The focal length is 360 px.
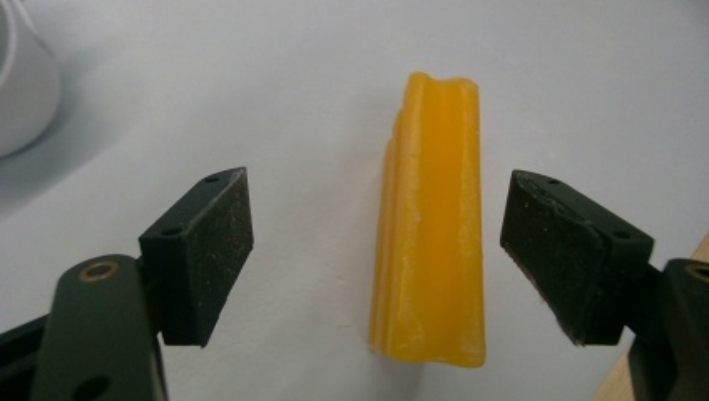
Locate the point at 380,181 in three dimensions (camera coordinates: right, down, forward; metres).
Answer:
(0.015, -0.010, 0.202)

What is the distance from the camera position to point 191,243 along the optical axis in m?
0.073

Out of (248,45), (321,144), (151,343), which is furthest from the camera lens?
(248,45)

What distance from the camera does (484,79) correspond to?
23.1cm

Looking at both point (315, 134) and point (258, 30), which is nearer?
point (315, 134)

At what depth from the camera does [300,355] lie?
0.168m

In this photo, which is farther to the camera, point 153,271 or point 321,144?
point 321,144

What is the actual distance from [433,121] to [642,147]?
0.554 ft

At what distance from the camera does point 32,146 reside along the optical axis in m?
0.197

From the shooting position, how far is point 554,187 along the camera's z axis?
0.302 feet

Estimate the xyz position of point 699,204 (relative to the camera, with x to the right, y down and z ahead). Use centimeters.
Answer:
(20.2, 0.3, 20.9)

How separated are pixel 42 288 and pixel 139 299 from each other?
0.518 feet

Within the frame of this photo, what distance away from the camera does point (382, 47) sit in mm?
235

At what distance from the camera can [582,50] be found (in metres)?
0.243

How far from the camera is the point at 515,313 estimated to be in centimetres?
18.1

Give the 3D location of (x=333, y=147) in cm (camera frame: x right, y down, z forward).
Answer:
(-1.1, -3.0, 20.7)

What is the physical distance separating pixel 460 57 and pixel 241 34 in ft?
0.468

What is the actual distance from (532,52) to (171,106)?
232 millimetres

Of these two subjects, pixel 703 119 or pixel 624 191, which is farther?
pixel 703 119

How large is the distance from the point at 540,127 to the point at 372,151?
0.106m

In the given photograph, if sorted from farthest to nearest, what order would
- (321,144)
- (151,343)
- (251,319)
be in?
(321,144) > (251,319) > (151,343)

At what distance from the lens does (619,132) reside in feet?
0.730
